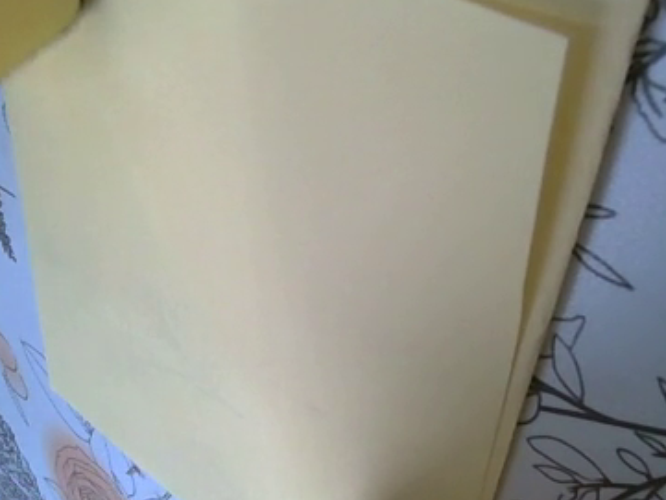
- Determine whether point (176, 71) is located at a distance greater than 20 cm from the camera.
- no
